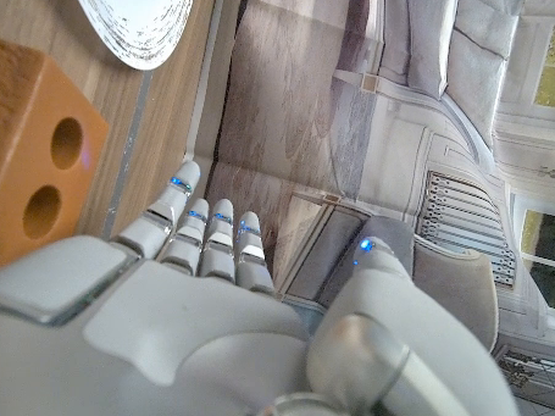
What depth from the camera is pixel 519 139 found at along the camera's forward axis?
58.7 centimetres

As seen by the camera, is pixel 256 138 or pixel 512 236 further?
pixel 512 236

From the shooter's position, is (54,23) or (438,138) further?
(438,138)

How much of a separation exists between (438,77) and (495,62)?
0.207m

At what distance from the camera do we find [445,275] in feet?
1.505

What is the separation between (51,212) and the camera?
0.112 meters

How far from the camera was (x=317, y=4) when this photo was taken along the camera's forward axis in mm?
443

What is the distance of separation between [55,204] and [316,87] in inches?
15.75

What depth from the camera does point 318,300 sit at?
0.478m

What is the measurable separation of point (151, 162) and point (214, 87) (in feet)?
0.624

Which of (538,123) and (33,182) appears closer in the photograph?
(33,182)

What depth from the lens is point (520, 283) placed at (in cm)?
48.0

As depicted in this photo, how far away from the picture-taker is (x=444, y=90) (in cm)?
50.4

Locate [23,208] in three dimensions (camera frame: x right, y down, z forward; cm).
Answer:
(-9.3, 0.0, 9.3)

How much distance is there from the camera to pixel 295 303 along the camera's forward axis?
47.9 cm

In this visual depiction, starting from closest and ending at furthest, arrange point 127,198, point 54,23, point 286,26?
1. point 54,23
2. point 127,198
3. point 286,26

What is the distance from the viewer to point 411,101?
46.1 cm

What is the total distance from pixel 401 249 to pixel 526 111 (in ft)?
1.347

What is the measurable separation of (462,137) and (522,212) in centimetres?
22.9

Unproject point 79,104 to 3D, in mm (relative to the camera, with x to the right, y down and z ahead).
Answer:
(-85, -41, 111)

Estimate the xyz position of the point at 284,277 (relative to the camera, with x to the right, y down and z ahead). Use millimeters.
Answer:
(11, 111, 464)

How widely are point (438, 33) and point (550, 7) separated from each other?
0.888 feet

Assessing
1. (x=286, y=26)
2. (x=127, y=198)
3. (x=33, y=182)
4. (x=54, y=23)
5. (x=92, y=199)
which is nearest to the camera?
(x=33, y=182)
